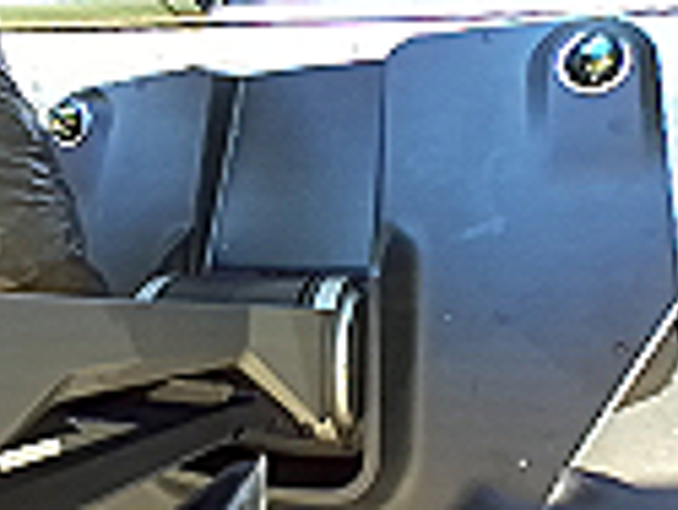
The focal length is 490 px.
Input: What's the distance from my viewpoint to the spot at pixel x=263, y=382? Tell me briefly.
Output: Along the camera's viewing axis, the spot at pixel x=263, y=382 is 11.4 inches out.
Input: What's the distance from my viewpoint to the spot at pixel x=615, y=344? Tell me briefly.
Output: Along the camera's viewing axis, the spot at pixel x=615, y=344 is 14.1 inches out.
Input: What's the distance from my viewpoint to the spot at pixel x=420, y=453? Tell me briefly.
Output: Along the camera's viewing axis, the spot at pixel x=420, y=453 is 14.8 inches out.
Input: What's the distance from my viewpoint to the spot at pixel x=62, y=355? Tell me briefly.
Output: Along the camera's viewing axis, the spot at pixel x=62, y=355 is 6.1 inches out.
Input: What's the distance from my viewpoint to the spot at pixel x=610, y=333? Tell me briefly.
Output: Along the camera's viewing axis, the spot at pixel x=610, y=333 is 14.2 inches out.
